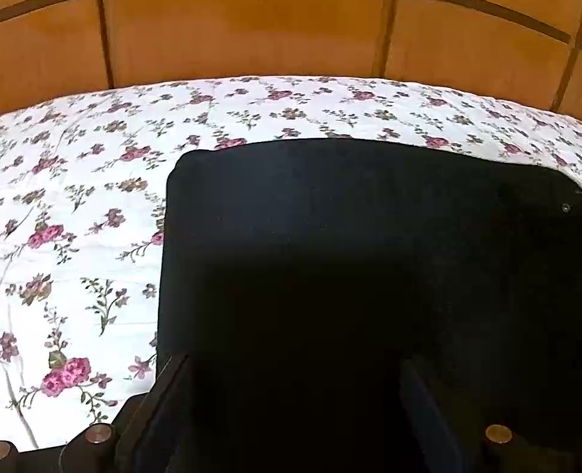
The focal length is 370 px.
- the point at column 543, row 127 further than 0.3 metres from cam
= Yep.
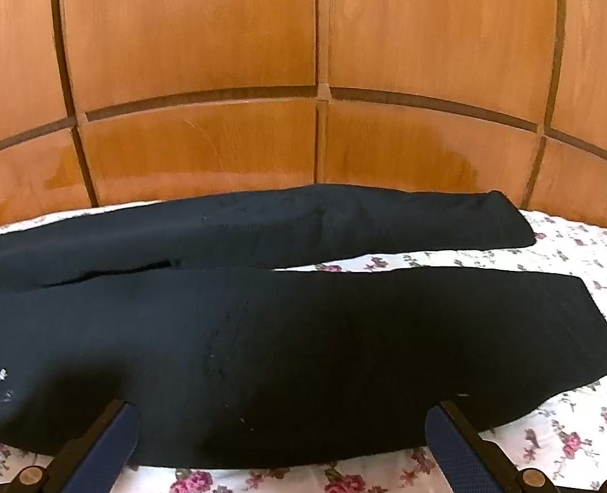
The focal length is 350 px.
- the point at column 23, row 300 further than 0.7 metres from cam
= Nope.
